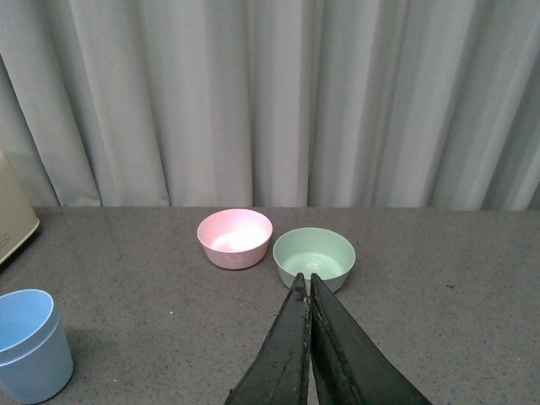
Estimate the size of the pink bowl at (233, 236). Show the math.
Actual size: about 11.4 cm
Opposite edges: (198, 238), (269, 238)
Size in pixels = 269 - 198 = 71 px
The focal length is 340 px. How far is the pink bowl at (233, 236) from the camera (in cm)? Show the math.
Distance from the camera = focal length * actual size / size in pixels = 340 * 11.4 / 71 = 54.6 cm
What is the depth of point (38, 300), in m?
0.35
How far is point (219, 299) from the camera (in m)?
0.47
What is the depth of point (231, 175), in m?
0.66
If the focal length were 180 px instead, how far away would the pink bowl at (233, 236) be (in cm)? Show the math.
Distance from the camera = focal length * actual size / size in pixels = 180 * 11.4 / 71 = 28.9 cm
